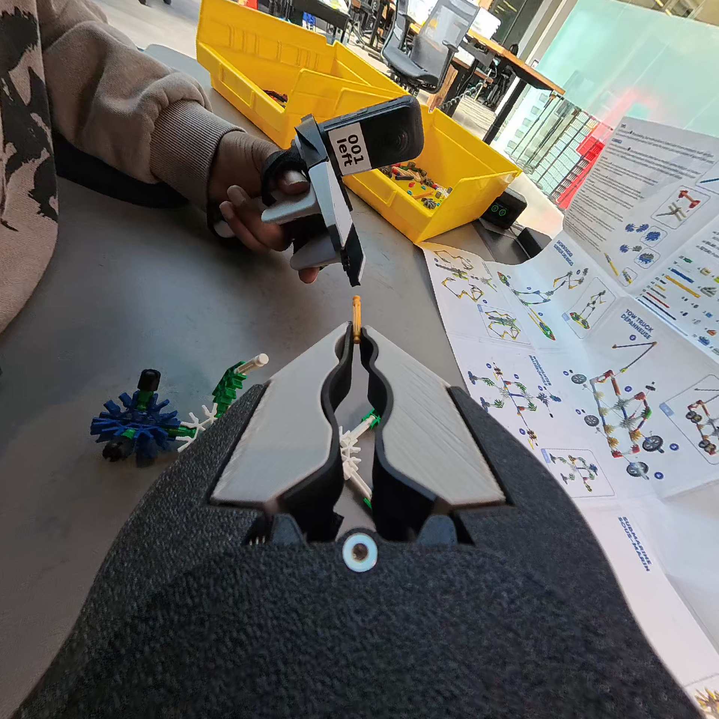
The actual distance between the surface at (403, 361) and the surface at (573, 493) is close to 271 millimeters.
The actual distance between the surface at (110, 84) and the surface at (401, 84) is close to 3917 millimeters.
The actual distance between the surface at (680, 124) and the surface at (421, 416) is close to 5102 millimeters.
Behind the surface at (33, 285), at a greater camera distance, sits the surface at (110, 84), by 30 millimeters.
